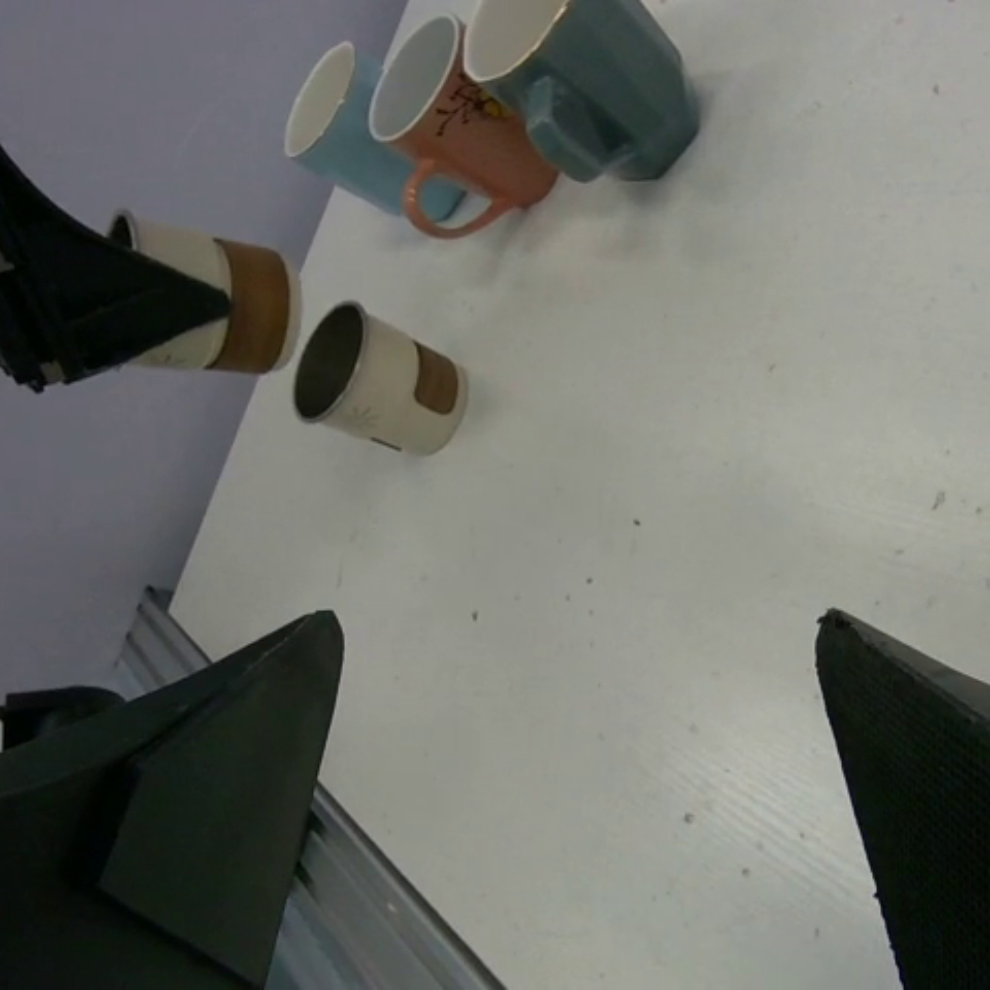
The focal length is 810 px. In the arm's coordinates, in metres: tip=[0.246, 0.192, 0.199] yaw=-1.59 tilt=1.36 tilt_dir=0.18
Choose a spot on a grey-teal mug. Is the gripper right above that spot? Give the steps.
Grey-teal mug: pixel (590, 71)
Going straight down, the gripper lands at: (945, 718)
Offset right in the image ≈ -0.079 m
Offset up in the image ≈ 0.295 m
Image right, in the arm's axes = (cos(yaw), sin(yaw)) = (cos(-1.59), sin(-1.59)) = (-0.019, -1.000)
Image up, in the arm's axes = (-sin(yaw), cos(yaw)) = (1.000, -0.019)
Move = offset right · image right + offset up · image up = -0.079 · (-0.019, -1.000) + 0.295 · (1.000, -0.019) = (0.297, 0.073) m
New position = tip + move = (0.246, 0.192) + (0.297, 0.073) = (0.543, 0.265) m
Length of the move = √(0.297² + 0.073²) = 0.306 m
Lined up (within 0.02 m)? 0.306 ≥ 0.02, so no
